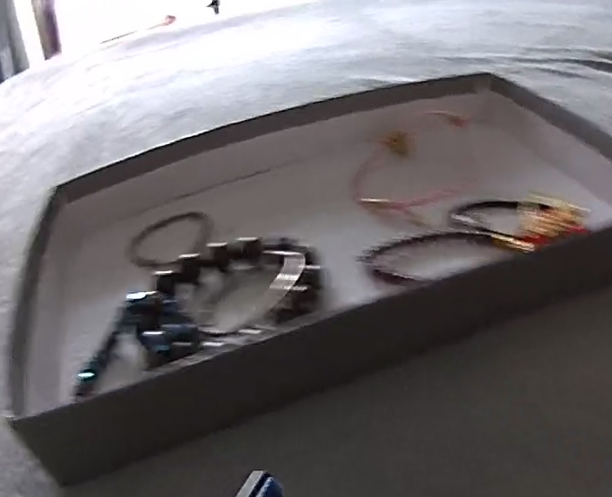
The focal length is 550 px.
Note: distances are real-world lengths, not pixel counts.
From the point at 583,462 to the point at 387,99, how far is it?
0.865ft

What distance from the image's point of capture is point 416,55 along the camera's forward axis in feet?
1.76

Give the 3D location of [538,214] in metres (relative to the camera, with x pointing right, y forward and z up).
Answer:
(0.113, 0.255, 0.019)

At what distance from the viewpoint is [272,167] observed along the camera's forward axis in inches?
13.60

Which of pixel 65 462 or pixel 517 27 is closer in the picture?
pixel 65 462

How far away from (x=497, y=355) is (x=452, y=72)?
0.36 metres

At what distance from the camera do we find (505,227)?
10.14 inches

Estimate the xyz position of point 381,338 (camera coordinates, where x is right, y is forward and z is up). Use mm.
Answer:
(25, 183, -30)

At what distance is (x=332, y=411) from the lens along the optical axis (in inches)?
7.11

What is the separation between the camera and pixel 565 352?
0.18 m

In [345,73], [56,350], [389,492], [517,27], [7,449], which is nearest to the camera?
[389,492]

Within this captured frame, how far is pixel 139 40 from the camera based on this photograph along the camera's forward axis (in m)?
0.86

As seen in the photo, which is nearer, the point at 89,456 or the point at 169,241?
the point at 89,456

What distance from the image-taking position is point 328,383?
0.19 metres

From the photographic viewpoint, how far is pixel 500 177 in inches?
11.70

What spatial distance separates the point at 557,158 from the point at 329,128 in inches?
5.56

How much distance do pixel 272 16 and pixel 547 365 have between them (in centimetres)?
80.0

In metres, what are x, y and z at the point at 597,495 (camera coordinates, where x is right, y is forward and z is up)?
(0.082, 0.132, -0.071)

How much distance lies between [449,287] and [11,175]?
1.470ft

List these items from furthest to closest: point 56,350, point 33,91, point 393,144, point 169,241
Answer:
point 33,91, point 393,144, point 169,241, point 56,350

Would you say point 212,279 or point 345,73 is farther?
point 345,73

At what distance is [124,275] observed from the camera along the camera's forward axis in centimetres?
27.9

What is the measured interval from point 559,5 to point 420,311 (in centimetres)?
77.2
